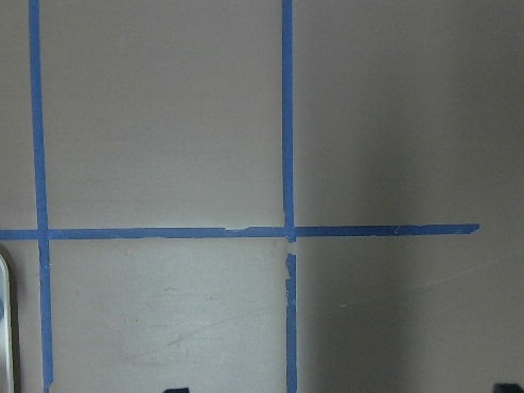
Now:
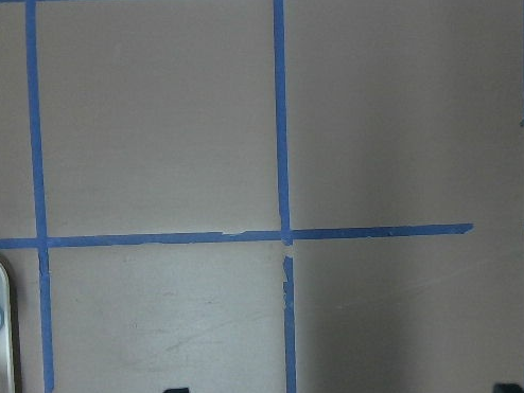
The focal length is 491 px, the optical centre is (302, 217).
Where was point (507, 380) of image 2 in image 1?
[508, 381]
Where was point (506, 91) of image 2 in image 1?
[517, 90]
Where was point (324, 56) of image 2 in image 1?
[332, 50]
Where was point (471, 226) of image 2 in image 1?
[478, 226]
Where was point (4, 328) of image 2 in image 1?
[4, 320]
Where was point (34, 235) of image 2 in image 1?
[35, 227]
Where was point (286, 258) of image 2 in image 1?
[290, 256]
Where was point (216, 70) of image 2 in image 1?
[222, 62]
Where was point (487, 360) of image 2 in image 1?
[490, 362]
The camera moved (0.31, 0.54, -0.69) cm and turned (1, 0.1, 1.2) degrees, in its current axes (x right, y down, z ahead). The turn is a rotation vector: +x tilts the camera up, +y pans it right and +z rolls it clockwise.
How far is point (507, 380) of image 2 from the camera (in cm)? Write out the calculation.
In image 1: (508, 381)
Lens distortion: small
With the camera's turn undone = (508, 381) rotated by (-1, -0.1, -1.2) degrees = (512, 386)
Parallax in y = 386 - 380 = 6 px, too small to triangulate
Depth ≈ 49.8 cm
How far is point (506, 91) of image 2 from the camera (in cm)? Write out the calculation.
In image 1: (517, 90)
Lens distortion: small
With the camera's turn undone = (517, 90) rotated by (-1, -0.1, -1.2) degrees = (512, 95)
Parallax in x = 512 - 506 = 6 px, too small to triangulate
Depth ≈ 48.4 cm
